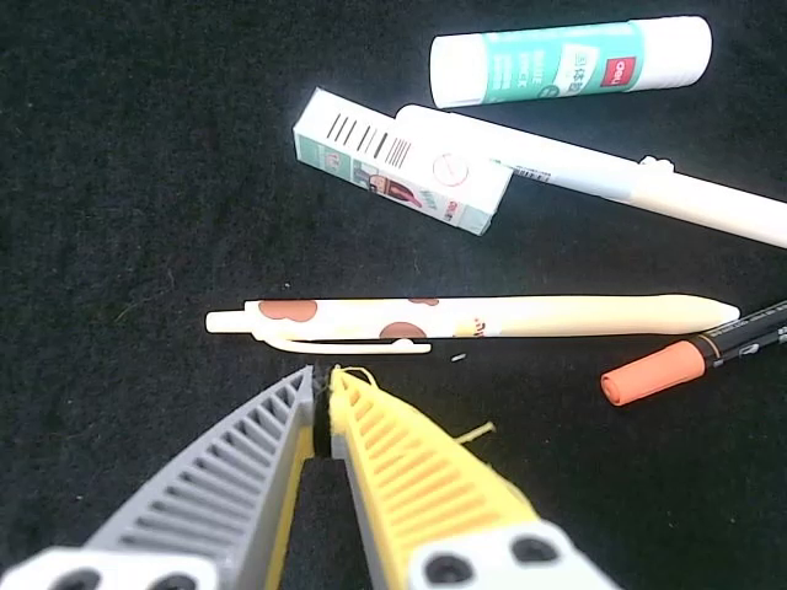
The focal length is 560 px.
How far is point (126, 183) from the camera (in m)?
0.17
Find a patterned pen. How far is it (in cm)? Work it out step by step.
Pixel: (492, 317)
Opposite edges: (205, 329), (735, 320)
Size in the image = √((735 - 205)² + (329 - 320)²) = 530 px
Physical size ≈ 15.1 cm
Depth = focal length · physical size / size in the image = 560 · 15.1 / 530 = 16.0 cm
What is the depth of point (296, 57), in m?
0.18
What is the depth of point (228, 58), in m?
0.18
